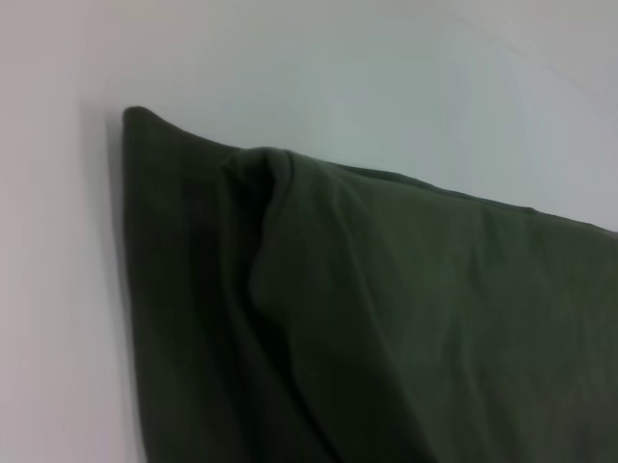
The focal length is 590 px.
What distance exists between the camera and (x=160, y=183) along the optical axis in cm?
20.2

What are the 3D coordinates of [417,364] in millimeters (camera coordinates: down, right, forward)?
(52, 46, 237)

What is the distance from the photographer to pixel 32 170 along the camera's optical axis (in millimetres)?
180

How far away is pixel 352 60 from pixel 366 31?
0.033 m

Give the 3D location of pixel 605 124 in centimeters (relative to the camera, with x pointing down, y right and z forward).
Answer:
(-10.1, 27.5, 54.0)

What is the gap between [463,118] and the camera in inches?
14.65

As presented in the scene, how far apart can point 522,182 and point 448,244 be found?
12.7 cm

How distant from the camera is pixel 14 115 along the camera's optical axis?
7.26 inches

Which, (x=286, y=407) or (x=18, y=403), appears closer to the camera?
(x=18, y=403)

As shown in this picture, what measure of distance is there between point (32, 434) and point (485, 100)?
1.140 feet

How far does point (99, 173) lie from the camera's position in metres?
0.194

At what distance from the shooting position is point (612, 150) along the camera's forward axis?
52.3cm

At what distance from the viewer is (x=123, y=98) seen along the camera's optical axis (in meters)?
0.213

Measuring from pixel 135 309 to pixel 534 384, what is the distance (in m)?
0.200

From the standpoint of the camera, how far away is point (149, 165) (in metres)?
0.202

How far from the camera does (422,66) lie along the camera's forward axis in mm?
367

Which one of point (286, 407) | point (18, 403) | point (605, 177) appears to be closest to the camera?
point (18, 403)

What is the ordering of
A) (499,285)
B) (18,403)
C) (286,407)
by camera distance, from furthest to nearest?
(499,285) > (286,407) > (18,403)

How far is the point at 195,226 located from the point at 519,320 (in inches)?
7.19

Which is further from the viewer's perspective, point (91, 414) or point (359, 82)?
point (359, 82)

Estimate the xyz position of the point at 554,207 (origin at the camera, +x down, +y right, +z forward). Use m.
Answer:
(-0.018, 0.170, 0.401)

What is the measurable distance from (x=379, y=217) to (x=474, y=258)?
0.245ft
